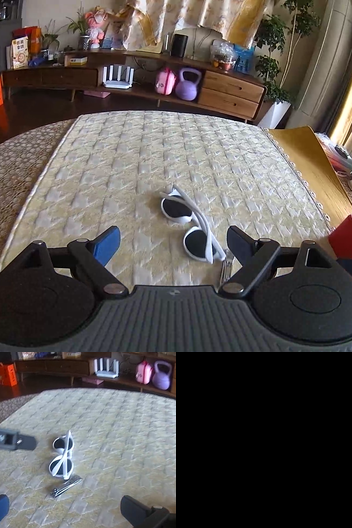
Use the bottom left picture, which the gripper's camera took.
The vector from the sunglasses at (62,458) to the mat at (139,442) has a length of 16.8 cm.
From the lens, the mat at (139,442) is about 35.6 cm away.
The depth of the nail clipper at (67,486) is 26.4 cm.
